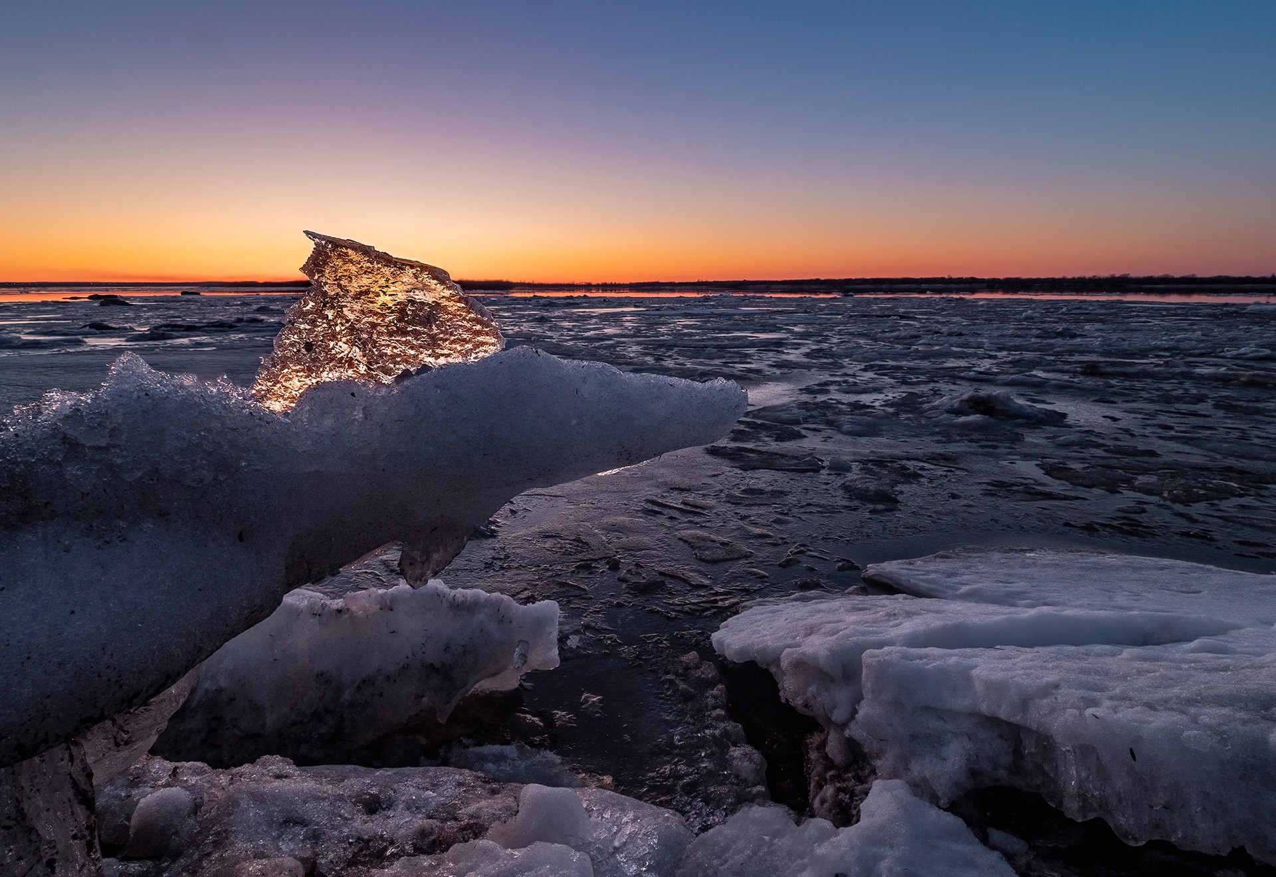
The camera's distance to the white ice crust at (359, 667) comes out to one hundred forty-one centimetres.
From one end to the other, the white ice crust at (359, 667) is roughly seventy-one centimetres.
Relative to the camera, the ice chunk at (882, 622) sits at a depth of one hundred forty-four centimetres.
